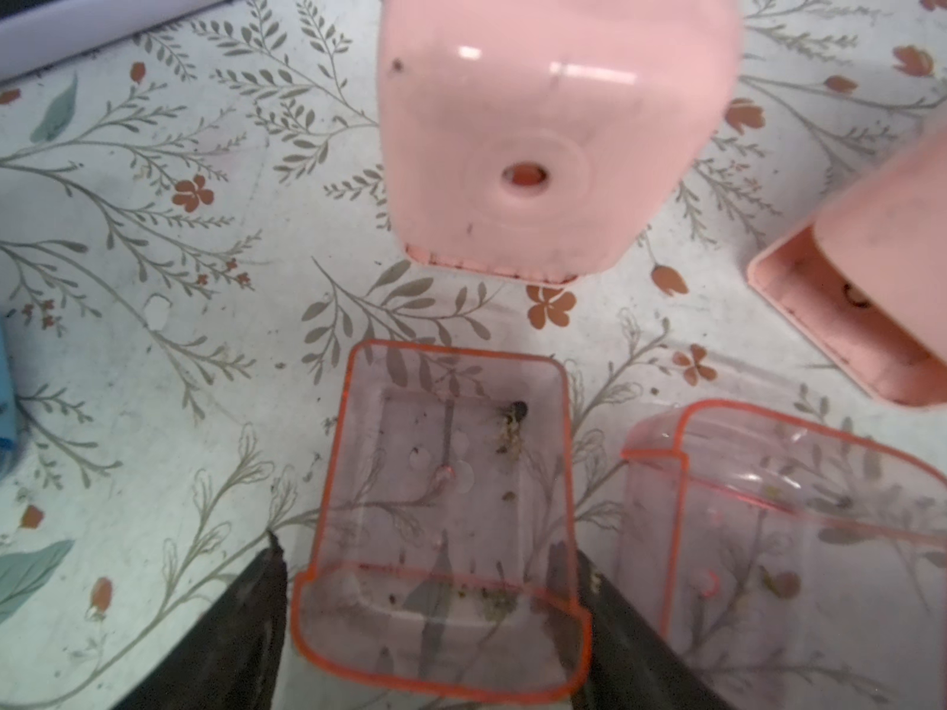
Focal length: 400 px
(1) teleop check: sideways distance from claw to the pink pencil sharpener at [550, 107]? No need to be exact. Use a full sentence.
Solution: The horizontal offset in the image from the tool tip to the pink pencil sharpener at [550, 107] is 2 cm to the right.
